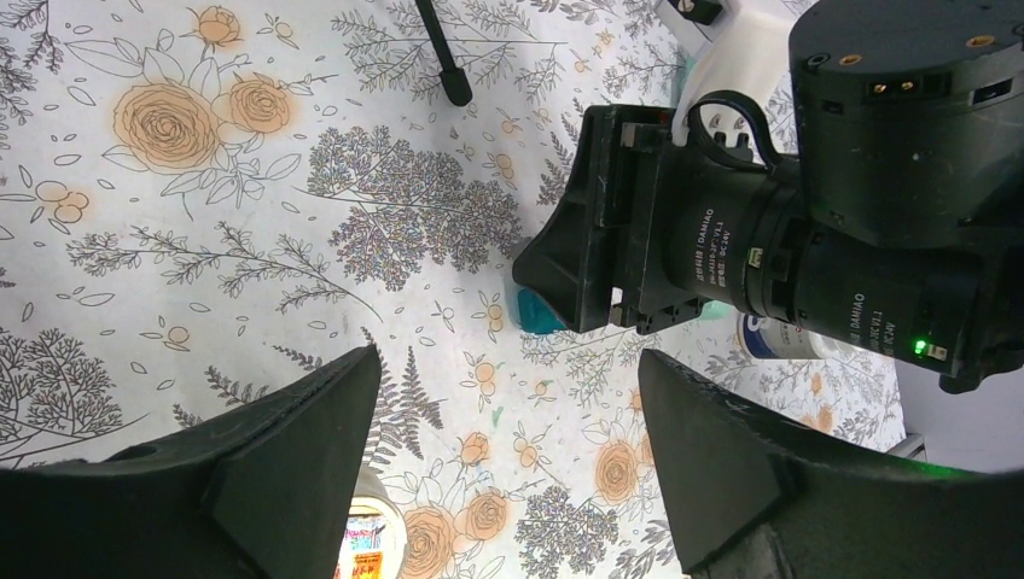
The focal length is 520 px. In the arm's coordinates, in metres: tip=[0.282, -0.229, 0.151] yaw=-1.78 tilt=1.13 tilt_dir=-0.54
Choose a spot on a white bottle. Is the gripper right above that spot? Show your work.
White bottle: at (773, 340)
Where the gripper would land: (351, 365)
Error right in the picture ≈ 0.338 m
Error up in the picture ≈ 0.025 m
Picture right, in the arm's axes = (cos(yaw), sin(yaw)) = (cos(-1.78), sin(-1.78)) = (-0.208, -0.978)
Picture up, in the arm's axes = (-sin(yaw), cos(yaw)) = (0.978, -0.208)
Move = error right × picture right + error up × picture up = 0.338 × (-0.208, -0.978) + 0.025 × (0.978, -0.208) = (-0.046, -0.336) m
New position = tip + move = (0.282, -0.229) + (-0.046, -0.336) = (0.236, -0.565) m
Distance to move = √((-0.046)² + (-0.336)²) = 0.339 m
Lined up (within 0.02 m)? 0.339 ≥ 0.02, so no
